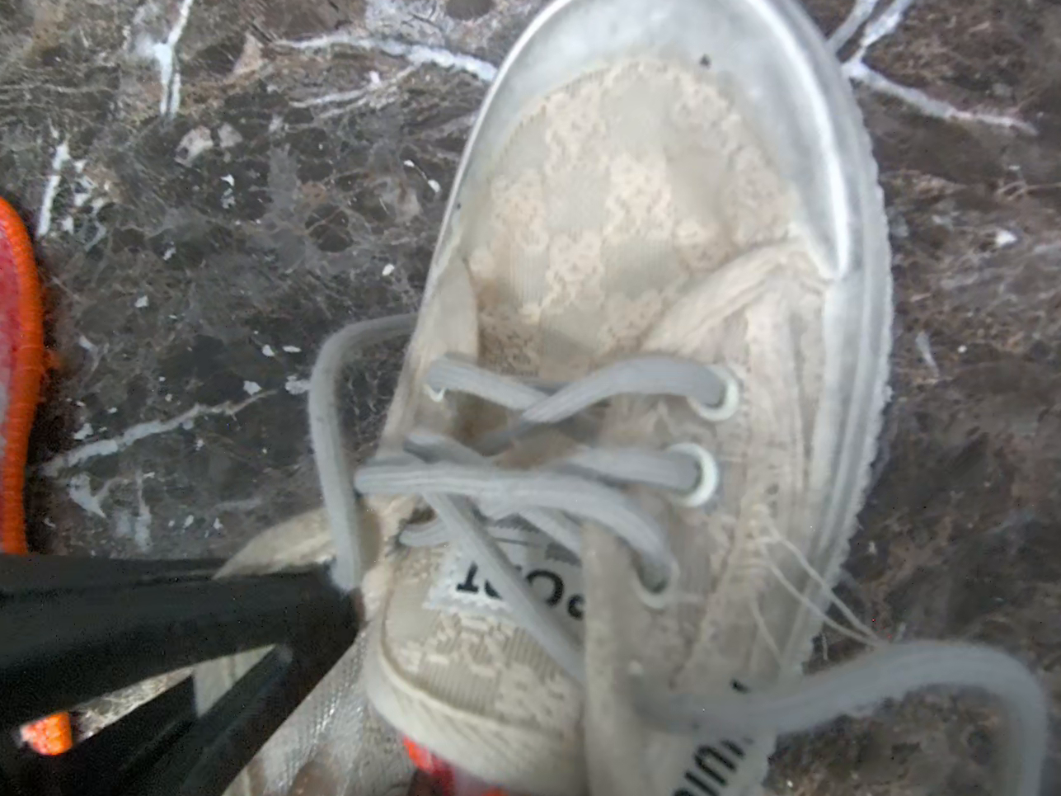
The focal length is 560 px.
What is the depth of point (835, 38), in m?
0.154
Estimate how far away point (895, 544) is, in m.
0.140
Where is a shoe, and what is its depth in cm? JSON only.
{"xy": [593, 691], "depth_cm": 7.7}
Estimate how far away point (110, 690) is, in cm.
8.1
